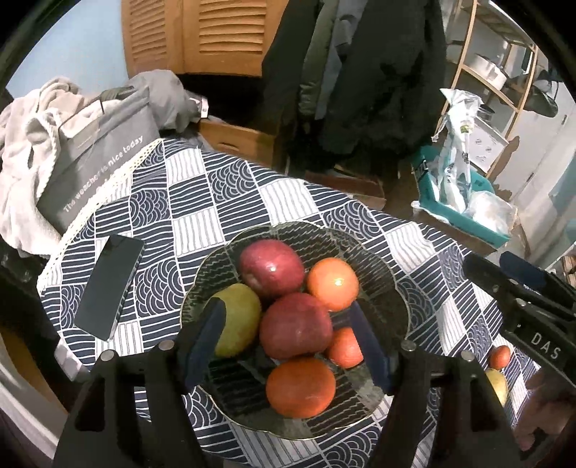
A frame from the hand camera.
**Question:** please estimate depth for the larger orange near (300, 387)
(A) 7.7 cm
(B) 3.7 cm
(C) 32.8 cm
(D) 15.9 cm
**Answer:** D

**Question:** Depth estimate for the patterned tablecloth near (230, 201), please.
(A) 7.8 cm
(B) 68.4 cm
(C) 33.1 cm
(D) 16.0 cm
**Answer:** C

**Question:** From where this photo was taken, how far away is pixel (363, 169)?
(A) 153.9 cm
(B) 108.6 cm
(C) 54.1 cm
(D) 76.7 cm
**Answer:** D

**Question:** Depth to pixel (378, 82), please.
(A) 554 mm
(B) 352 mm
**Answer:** B

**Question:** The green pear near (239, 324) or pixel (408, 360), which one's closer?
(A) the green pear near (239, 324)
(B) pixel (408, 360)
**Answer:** B

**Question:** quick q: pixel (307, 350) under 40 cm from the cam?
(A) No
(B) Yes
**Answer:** B

